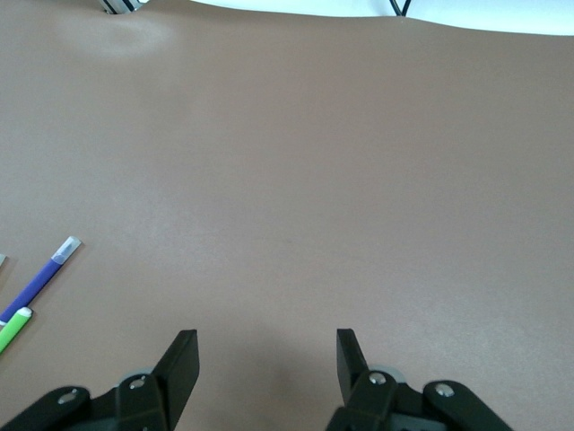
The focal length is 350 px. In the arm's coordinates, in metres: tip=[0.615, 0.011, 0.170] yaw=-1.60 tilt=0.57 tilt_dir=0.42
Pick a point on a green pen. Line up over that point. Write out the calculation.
Green pen: at (19, 321)
Spot straight below the gripper: (327, 350)
Gap right in the image ≈ -0.367 m
Gap up in the image ≈ 0.038 m
Image right, in the arm's axes = (cos(yaw), sin(yaw)) = (cos(-1.60), sin(-1.60)) = (-0.029, -1.000)
Image up, in the arm's axes = (-sin(yaw), cos(yaw)) = (1.000, -0.029)
Move = gap right * image right + gap up * image up = -0.367 * (-0.029, -1.000) + 0.038 * (1.000, -0.029) = (0.049, 0.366) m
Goal = tip + move = (0.615, 0.011) + (0.049, 0.366) = (0.664, 0.377) m
Length of the move = sqrt(0.049^2 + 0.366^2) = 0.369 m
Lined up to begin with (within 0.02 m)? 0.369 >= 0.02, so no
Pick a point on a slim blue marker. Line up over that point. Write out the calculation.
Slim blue marker: at (73, 242)
Spot straight below the gripper: (327, 350)
Gap right in the image ≈ -0.316 m
Gap up in the image ≈ 0.132 m
Image right, in the arm's axes = (cos(yaw), sin(yaw)) = (cos(-1.60), sin(-1.60)) = (-0.029, -1.000)
Image up, in the arm's axes = (-sin(yaw), cos(yaw)) = (1.000, -0.029)
Move = gap right * image right + gap up * image up = -0.316 * (-0.029, -1.000) + 0.132 * (1.000, -0.029) = (0.141, 0.312) m
Goal = tip + move = (0.615, 0.011) + (0.141, 0.312) = (0.756, 0.323) m
Length of the move = sqrt(0.141^2 + 0.312^2) = 0.342 m
Lined up to begin with (within 0.02 m)? 0.342 >= 0.02, so no
